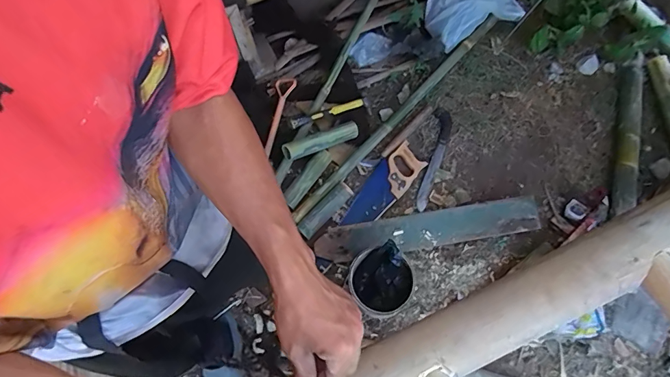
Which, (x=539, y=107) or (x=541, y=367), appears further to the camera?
(x=539, y=107)

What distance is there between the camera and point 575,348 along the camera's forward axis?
1.193 metres

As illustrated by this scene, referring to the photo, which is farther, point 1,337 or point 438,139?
point 438,139

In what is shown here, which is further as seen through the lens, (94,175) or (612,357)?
(612,357)

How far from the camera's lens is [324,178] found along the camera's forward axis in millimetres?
1432

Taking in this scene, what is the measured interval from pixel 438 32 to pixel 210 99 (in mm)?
1406

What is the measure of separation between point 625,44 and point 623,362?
42.47 inches

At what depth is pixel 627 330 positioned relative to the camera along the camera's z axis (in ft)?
3.976

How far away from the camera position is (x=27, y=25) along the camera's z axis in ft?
0.661

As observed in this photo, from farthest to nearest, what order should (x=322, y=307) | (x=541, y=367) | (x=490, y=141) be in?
(x=490, y=141) → (x=541, y=367) → (x=322, y=307)

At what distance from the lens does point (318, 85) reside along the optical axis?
1.592 meters

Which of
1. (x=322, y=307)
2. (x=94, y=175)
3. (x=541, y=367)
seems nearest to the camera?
(x=94, y=175)

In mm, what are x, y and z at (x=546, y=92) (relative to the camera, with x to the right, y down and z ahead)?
(798, -361, 1527)

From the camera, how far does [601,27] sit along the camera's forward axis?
1.396 m

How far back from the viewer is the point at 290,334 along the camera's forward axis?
15.48 inches

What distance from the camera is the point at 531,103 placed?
4.951 feet

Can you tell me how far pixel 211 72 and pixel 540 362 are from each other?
4.143 feet

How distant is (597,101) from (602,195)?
1.156ft

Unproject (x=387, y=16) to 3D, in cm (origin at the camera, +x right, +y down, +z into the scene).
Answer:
(20.6, -67.3, 158.7)

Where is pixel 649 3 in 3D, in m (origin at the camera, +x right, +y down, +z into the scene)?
(1.110, -0.655, 1.429)

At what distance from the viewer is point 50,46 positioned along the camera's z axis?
0.710 feet

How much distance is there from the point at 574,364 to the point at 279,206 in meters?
1.191

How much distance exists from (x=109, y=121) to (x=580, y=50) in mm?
1716
